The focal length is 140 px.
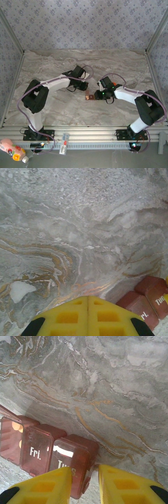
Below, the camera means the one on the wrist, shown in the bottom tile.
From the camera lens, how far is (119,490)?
6.0 centimetres

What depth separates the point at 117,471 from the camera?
0.08 m

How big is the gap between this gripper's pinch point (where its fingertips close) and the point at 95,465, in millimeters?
19

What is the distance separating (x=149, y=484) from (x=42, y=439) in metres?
0.07

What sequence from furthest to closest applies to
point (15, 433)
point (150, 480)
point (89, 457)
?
point (15, 433)
point (89, 457)
point (150, 480)

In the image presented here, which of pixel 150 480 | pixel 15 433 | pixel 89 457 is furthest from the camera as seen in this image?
pixel 15 433

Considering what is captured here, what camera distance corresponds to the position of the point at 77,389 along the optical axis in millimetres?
108

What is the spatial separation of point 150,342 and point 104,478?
0.283 feet

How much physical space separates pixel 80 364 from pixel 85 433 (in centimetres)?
5.4

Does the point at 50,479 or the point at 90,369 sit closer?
the point at 50,479

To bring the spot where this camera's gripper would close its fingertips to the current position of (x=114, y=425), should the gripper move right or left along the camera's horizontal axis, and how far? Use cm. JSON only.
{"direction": "right", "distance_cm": 2.2}

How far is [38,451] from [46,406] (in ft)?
0.13

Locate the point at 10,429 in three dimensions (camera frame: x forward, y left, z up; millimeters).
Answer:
(118, 64, -8)

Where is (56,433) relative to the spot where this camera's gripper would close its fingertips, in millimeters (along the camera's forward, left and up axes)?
(9, 22, 25)

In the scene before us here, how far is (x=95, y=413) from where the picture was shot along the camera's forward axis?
10.5cm

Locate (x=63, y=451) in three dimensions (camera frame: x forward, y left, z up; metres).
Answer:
(0.094, 0.014, -0.022)

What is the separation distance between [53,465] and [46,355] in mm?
90

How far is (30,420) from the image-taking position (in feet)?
0.39

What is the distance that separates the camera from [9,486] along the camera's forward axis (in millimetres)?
156

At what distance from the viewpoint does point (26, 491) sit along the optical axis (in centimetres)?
6.0

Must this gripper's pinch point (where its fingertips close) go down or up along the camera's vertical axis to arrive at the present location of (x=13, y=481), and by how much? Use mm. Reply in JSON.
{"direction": "down", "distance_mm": 34}

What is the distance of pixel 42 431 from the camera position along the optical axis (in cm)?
10.1

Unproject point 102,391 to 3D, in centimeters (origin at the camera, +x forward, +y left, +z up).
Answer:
(10.1, -1.3, 2.1)

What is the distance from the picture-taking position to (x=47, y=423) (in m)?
0.12

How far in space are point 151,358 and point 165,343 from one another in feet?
0.04

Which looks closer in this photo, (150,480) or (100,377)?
(150,480)
